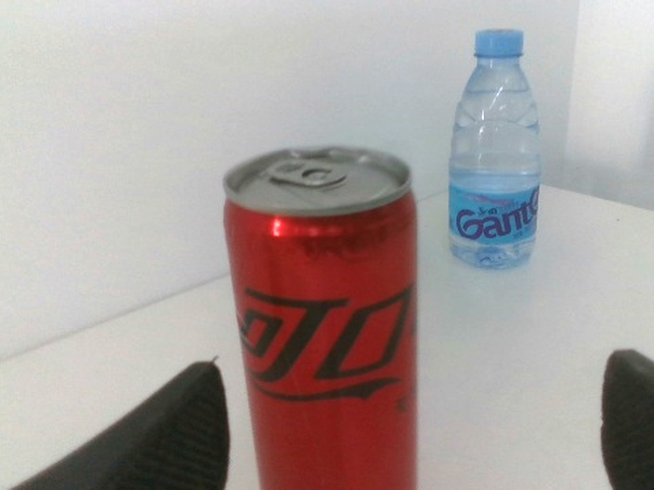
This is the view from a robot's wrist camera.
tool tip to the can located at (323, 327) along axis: 2 inches
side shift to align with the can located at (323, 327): Left 1 inch
